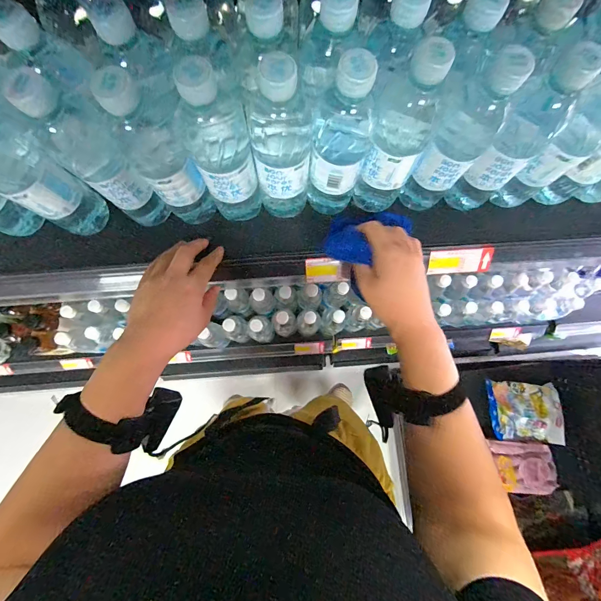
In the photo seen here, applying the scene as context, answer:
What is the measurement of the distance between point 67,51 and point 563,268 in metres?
1.049

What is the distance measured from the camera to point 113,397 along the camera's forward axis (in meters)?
0.327

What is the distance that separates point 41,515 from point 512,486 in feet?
3.381

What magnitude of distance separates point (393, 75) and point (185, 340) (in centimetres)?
34.7

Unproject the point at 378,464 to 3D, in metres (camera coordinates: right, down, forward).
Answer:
(0.123, 0.261, 0.509)

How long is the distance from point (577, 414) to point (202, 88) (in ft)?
3.912

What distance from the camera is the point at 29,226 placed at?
1.501ft

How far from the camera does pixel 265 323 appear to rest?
2.820 ft

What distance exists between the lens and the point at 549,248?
2.717 feet

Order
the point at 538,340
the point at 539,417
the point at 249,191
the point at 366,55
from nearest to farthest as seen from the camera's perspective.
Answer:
the point at 366,55, the point at 249,191, the point at 539,417, the point at 538,340

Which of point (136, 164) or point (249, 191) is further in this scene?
point (249, 191)

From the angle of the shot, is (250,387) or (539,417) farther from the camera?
(250,387)

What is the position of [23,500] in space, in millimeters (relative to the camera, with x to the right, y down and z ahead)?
(-254, 183, 294)

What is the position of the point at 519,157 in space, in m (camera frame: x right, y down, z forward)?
(0.240, -0.156, 0.351)

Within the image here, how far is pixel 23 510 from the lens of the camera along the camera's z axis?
0.955ft

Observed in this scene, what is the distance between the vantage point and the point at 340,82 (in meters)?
0.265

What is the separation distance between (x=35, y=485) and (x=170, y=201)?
31.6 cm

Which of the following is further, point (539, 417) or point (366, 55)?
point (539, 417)

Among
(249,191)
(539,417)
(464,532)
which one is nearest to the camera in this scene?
(464,532)

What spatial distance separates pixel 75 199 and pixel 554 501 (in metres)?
1.282

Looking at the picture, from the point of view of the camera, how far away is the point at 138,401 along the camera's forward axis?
339 millimetres

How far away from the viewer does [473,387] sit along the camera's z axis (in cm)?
97.6

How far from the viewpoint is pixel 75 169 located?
1.153ft
